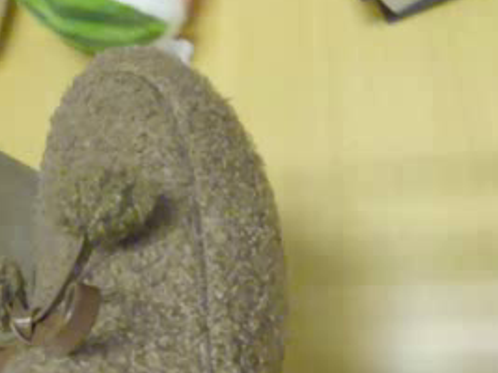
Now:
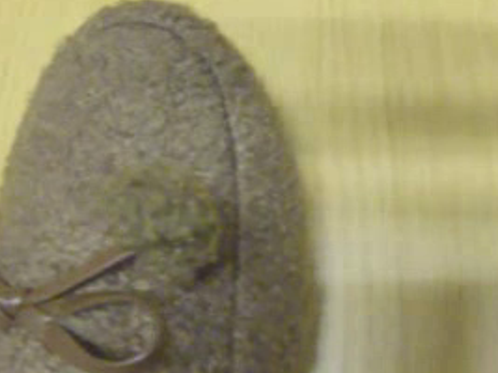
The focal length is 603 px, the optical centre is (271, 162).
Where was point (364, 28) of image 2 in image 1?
out of view
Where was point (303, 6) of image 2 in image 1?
out of view
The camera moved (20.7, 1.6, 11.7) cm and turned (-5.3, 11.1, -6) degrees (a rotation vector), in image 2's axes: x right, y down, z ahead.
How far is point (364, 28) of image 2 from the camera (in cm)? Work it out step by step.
Same point in image 1: out of view, so can't triangulate
Estimated depth ~ 21.3 cm
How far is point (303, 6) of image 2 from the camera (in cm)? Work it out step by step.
Same point in image 1: out of view, so can't triangulate
Estimated depth ~ 21.9 cm
